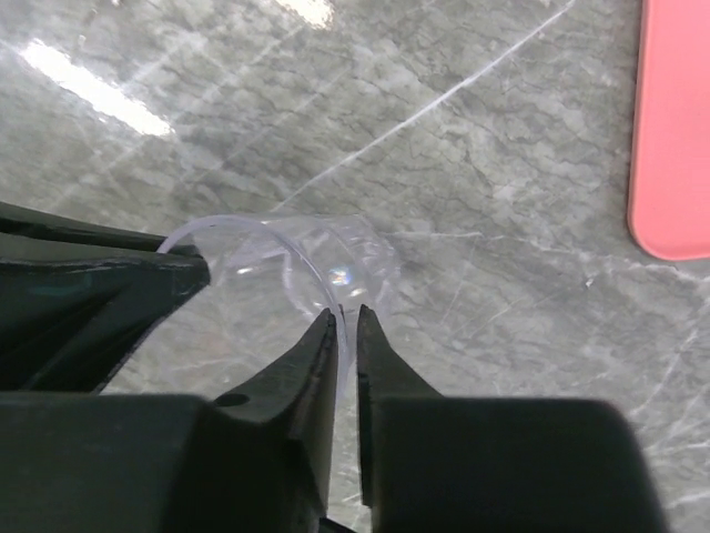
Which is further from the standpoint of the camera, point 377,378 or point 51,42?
point 51,42

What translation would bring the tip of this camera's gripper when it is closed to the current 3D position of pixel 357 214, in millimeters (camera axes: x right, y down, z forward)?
(2, -49, 125)

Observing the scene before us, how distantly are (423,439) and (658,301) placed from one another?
0.33m

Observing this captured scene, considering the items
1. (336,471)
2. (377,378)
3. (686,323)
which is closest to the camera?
(377,378)

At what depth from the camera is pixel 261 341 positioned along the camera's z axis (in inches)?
12.06

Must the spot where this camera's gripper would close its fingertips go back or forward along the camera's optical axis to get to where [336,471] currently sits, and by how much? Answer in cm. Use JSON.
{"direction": "back", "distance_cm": 3.8}

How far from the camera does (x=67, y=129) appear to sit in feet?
0.84

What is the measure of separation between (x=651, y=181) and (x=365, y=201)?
174 millimetres

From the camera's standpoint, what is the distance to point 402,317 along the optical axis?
299 mm

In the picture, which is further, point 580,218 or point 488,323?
point 488,323

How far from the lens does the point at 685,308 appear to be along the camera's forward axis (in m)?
0.30

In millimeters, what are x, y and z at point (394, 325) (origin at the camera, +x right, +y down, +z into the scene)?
(21, 42, 301)

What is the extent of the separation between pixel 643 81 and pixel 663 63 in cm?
1.4

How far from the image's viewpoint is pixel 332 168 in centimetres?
26.4

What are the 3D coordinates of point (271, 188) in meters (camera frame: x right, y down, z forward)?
(-0.057, -0.047, 0.269)

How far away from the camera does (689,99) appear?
0.810 feet

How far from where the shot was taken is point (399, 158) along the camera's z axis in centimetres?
26.2

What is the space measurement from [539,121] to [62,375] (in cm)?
25.9

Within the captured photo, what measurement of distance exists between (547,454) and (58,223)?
0.14 meters

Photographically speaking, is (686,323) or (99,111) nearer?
(99,111)

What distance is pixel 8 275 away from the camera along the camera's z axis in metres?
0.11

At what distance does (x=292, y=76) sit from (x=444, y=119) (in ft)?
0.30

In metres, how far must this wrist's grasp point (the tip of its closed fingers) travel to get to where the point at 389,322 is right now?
0.15

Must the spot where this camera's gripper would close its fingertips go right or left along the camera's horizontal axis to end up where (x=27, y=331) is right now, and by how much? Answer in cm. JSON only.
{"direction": "left", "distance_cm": 8.7}

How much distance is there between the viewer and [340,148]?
0.853ft

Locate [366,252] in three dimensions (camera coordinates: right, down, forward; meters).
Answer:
(0.002, -0.007, 0.280)

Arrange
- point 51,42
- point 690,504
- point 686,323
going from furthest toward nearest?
1. point 690,504
2. point 686,323
3. point 51,42
